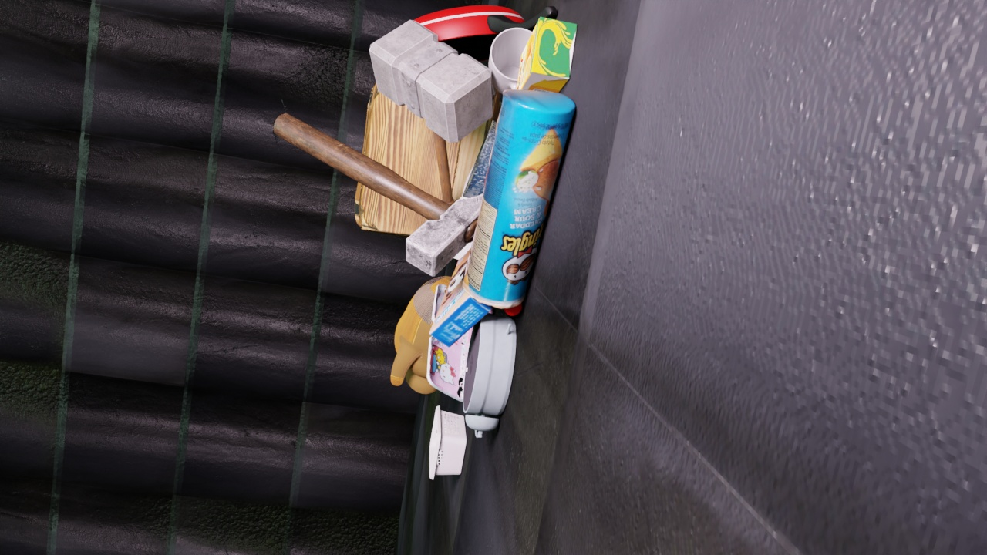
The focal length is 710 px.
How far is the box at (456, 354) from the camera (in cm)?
104.6
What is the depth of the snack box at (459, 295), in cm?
87.4
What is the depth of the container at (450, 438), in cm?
118.2
